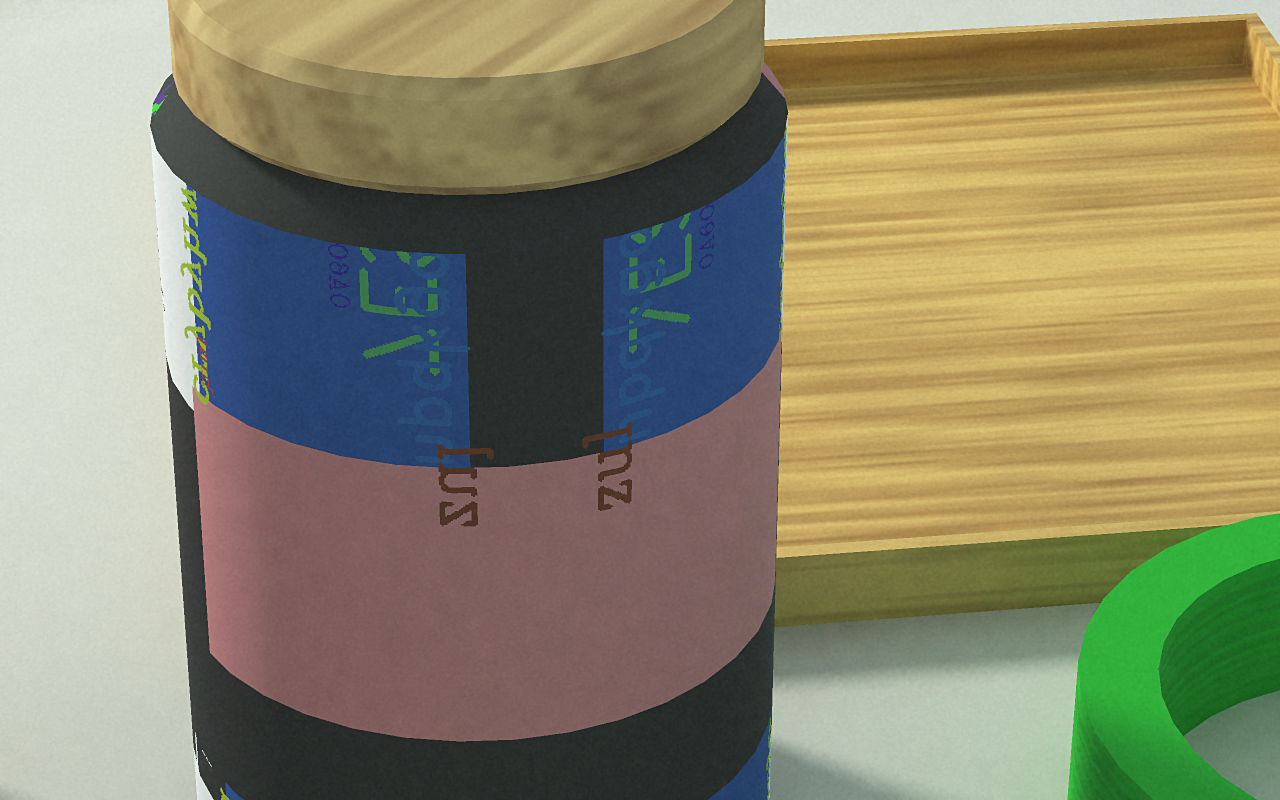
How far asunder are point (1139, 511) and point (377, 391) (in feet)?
0.610

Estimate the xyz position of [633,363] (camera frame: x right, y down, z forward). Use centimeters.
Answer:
(-0.1, -0.4, 43.1)

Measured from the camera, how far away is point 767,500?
467 mm

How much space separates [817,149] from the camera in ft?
2.266

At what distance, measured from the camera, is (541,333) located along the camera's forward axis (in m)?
0.424

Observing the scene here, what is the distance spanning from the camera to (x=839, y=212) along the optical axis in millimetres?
667

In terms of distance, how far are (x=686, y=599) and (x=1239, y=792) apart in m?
0.080

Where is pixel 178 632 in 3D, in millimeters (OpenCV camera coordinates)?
(-70, 36, 550)

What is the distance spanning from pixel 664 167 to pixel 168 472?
0.612 feet

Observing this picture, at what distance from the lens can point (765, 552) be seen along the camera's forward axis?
471 mm

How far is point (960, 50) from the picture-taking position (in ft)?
2.348

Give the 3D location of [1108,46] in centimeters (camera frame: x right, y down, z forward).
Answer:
(9.4, -7.1, 72.0)

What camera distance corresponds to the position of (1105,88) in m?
0.715

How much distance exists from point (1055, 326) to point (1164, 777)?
16.5 centimetres

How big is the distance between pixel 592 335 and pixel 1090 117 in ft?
0.972

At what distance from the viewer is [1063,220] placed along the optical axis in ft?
2.182

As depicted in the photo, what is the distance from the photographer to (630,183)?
425 millimetres

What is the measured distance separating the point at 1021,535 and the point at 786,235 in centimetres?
12.3

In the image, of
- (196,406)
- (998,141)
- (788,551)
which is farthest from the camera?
(998,141)

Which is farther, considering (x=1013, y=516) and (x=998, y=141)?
(x=998, y=141)

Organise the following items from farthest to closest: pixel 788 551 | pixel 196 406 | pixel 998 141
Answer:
pixel 998 141
pixel 788 551
pixel 196 406
